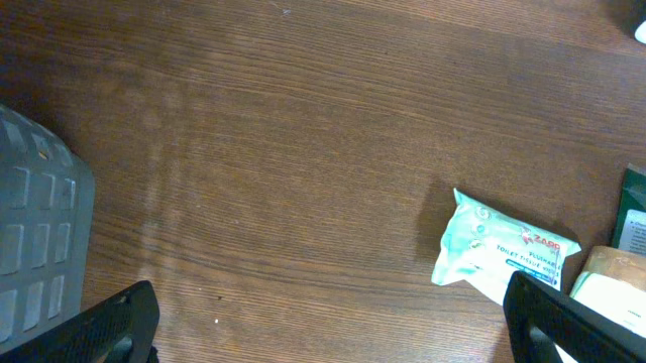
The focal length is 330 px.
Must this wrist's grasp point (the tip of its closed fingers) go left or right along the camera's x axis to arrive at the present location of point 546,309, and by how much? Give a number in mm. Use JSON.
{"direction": "right", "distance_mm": 51}

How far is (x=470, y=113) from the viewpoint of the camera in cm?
31.5

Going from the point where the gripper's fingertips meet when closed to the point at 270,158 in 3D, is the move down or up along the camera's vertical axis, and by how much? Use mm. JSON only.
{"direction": "up", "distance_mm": 55}

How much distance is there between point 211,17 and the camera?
0.312 meters

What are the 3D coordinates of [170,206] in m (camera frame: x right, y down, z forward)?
(-0.136, 0.021, 0.287)

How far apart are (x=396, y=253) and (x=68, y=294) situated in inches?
10.47

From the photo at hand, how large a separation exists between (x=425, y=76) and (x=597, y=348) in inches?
11.56

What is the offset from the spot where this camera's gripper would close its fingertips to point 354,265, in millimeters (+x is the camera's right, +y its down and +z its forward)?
(28, 40, 195)

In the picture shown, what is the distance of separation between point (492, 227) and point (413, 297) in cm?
9.1

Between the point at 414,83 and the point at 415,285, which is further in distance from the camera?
the point at 414,83

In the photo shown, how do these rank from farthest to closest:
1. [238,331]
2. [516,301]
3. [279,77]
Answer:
1. [279,77]
2. [238,331]
3. [516,301]

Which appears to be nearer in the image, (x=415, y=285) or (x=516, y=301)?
(x=516, y=301)

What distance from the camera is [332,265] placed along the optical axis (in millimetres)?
289

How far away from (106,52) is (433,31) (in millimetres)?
313

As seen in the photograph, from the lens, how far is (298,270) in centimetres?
28.7

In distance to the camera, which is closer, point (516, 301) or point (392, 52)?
point (516, 301)

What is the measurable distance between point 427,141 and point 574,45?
0.189 meters

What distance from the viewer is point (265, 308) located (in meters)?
0.281

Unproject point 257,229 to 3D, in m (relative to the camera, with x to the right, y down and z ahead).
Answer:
(-0.058, 0.042, 0.289)

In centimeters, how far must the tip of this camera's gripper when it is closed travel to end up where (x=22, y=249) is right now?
20.4

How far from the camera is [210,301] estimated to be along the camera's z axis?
0.279 meters

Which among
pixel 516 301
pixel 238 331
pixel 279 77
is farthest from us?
pixel 279 77

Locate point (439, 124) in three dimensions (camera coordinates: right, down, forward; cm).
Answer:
(11.0, -5.5, 31.2)

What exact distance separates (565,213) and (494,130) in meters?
0.103

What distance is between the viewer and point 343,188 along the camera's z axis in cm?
29.8

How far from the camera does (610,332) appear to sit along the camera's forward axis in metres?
0.062

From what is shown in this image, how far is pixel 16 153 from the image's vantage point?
186mm
